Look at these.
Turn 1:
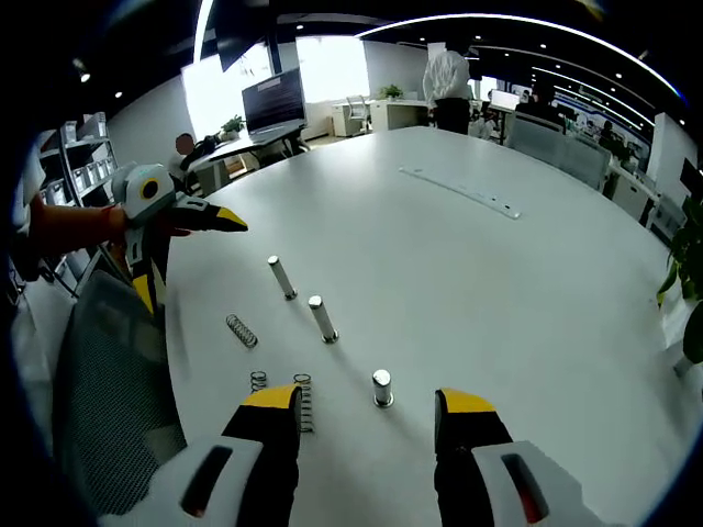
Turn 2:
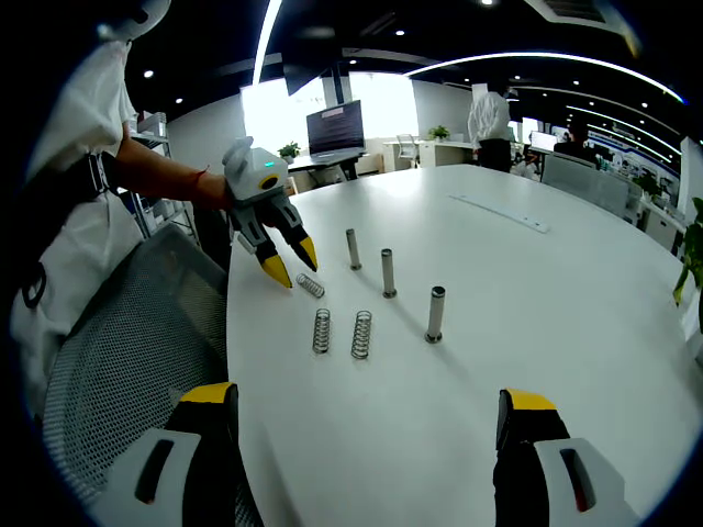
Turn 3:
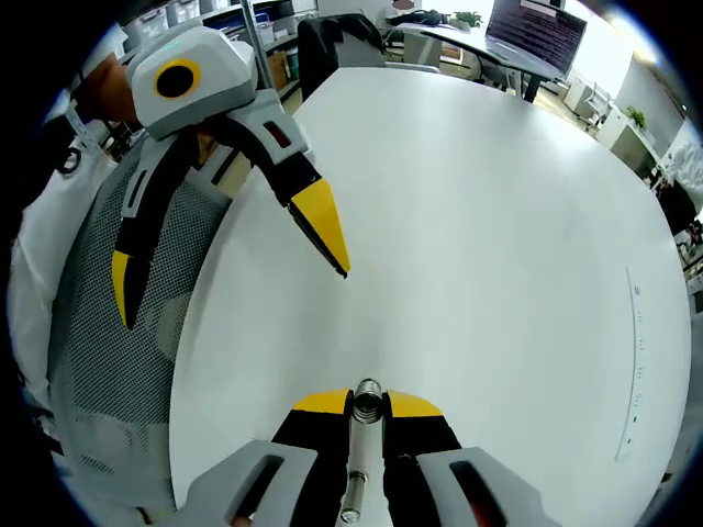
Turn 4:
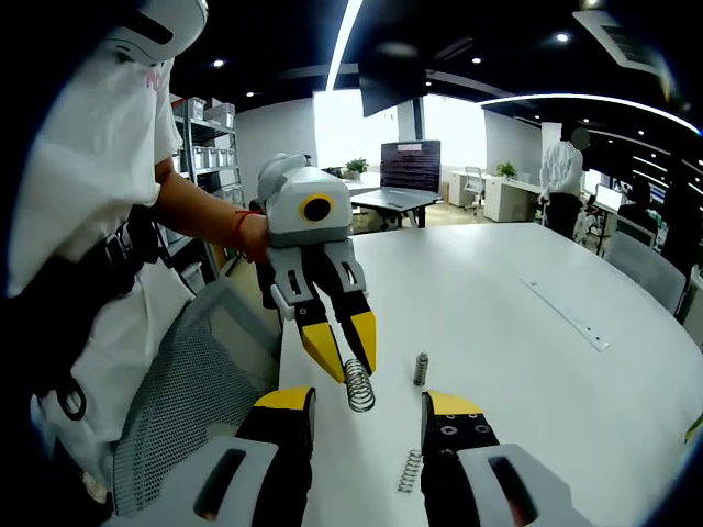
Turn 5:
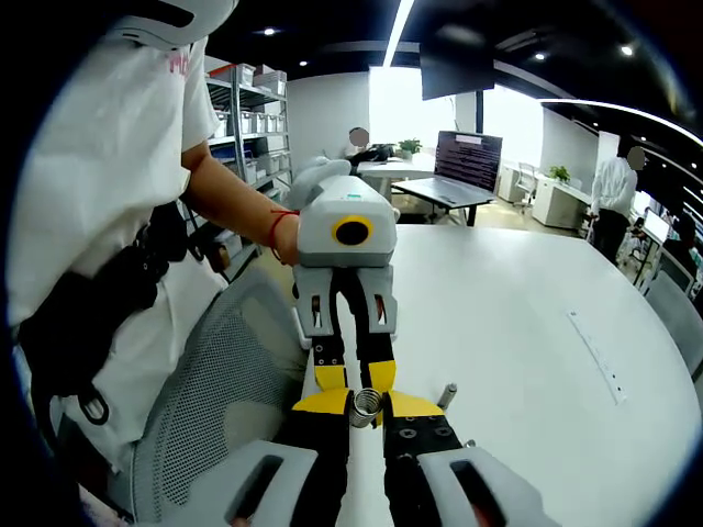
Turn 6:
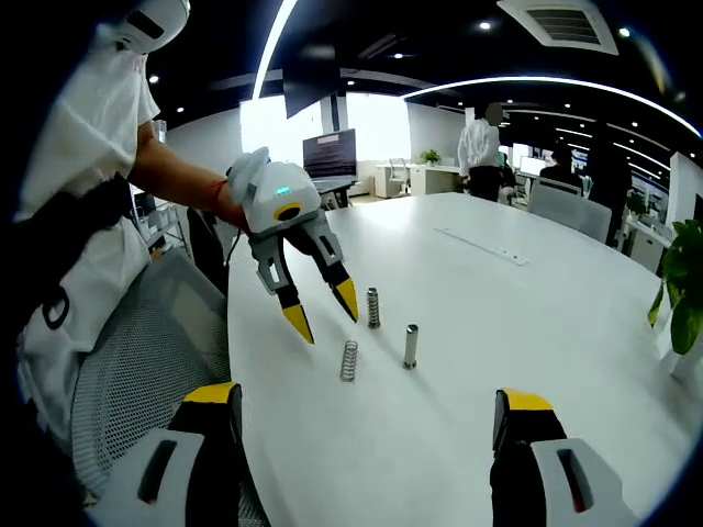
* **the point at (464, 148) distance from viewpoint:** 1.739 m
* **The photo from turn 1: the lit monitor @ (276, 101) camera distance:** 0.676 m
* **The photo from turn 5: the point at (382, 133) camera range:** 3.435 m
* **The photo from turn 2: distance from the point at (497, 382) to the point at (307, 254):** 0.271 m
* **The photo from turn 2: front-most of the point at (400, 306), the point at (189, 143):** the point at (400, 306)
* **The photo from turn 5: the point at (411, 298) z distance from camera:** 0.468 m
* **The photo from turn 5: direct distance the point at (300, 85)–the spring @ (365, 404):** 4.658 m
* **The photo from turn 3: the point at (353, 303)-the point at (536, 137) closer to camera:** the point at (353, 303)
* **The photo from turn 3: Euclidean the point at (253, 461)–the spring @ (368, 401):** 0.071 m
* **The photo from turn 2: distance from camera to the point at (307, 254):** 0.311 m
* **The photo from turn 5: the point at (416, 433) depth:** 0.068 m
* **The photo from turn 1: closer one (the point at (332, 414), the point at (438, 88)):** the point at (332, 414)
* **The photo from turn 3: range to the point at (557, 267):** 0.187 m
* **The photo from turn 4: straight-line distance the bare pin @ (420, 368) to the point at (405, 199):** 0.753 m
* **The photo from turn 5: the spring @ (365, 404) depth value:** 0.109 m
